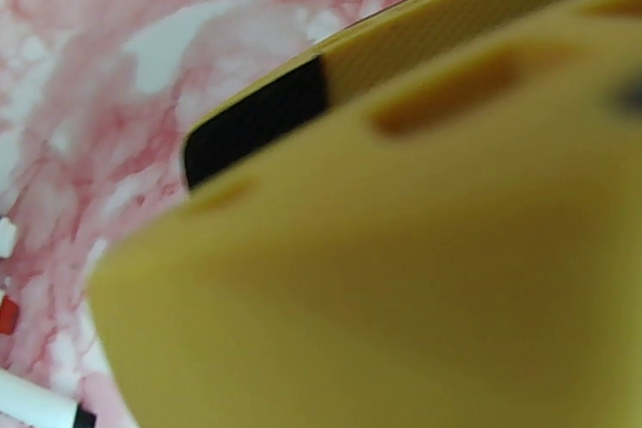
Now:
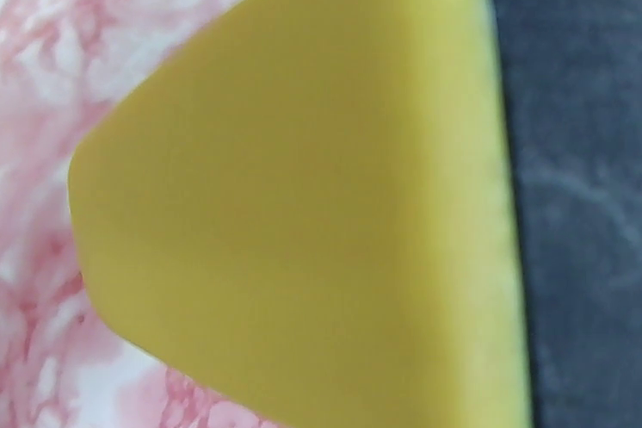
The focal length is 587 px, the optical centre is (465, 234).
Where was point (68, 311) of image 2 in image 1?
[127, 190]
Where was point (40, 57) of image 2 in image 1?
out of view
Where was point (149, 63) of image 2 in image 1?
out of view
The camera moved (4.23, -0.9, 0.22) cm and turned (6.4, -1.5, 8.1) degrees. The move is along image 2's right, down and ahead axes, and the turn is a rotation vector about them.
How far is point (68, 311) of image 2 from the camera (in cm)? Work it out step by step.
Match in image 1: (127, 190)
Lens distortion: too large to triangulate
Estimated depth ≈ 20.6 cm
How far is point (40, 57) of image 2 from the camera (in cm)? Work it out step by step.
Match in image 1: out of view, so can't triangulate
Estimated depth ≈ 23.3 cm
